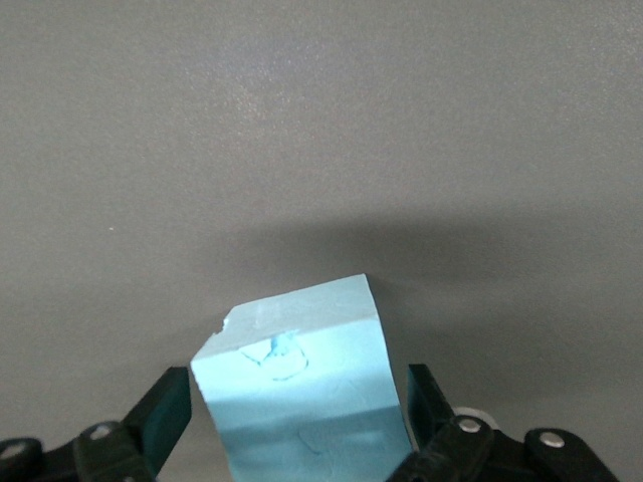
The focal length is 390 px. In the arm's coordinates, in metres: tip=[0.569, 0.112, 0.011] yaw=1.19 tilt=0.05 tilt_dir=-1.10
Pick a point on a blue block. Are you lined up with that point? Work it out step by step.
Blue block: pixel (301, 402)
Where the gripper would land: (300, 392)
Error right in the picture ≈ 0.005 m
Error up in the picture ≈ 0.020 m, after correcting for the viewing angle (in raw pixels, the point is below the landing spot)
Picture right, in the arm's axes = (cos(yaw), sin(yaw)) = (cos(1.19), sin(1.19)) = (0.372, 0.928)
Picture up, in the arm's axes = (-sin(yaw), cos(yaw)) = (-0.928, 0.372)
Move = error right · picture right + error up · picture up = 0.005 · (0.372, 0.928) + 0.020 · (-0.928, 0.372) = (-0.017, 0.012) m
Goal = tip + move = (0.569, 0.112) + (-0.017, 0.012) = (0.552, 0.124) m
Length of the move = √((-0.017)² + 0.012²) = 0.021 m
Lined up (within 0.02 m)? 0.021 ≥ 0.02, so no
